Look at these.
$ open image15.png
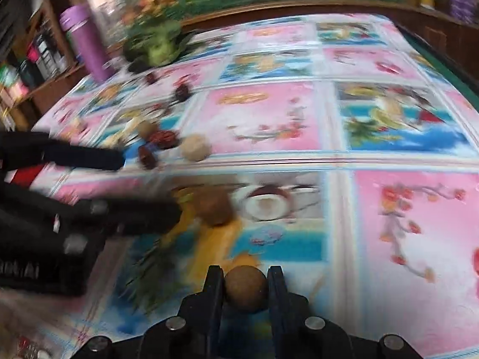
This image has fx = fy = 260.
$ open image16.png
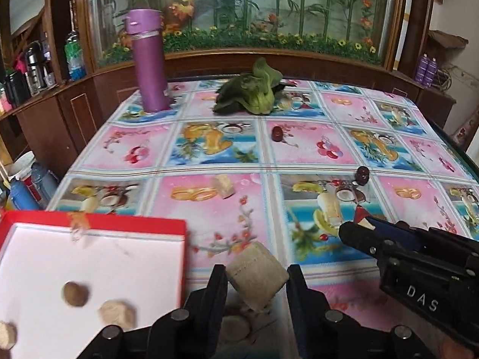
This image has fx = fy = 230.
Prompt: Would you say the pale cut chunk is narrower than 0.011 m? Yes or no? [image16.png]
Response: no

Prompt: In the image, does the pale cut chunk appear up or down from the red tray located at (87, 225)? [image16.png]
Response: down

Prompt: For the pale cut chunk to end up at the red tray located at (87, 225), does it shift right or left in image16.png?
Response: left

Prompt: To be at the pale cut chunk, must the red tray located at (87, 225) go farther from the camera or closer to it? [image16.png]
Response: closer

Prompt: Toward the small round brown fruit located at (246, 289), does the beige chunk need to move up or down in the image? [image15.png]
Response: down

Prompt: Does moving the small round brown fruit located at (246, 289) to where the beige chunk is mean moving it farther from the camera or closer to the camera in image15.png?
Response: farther

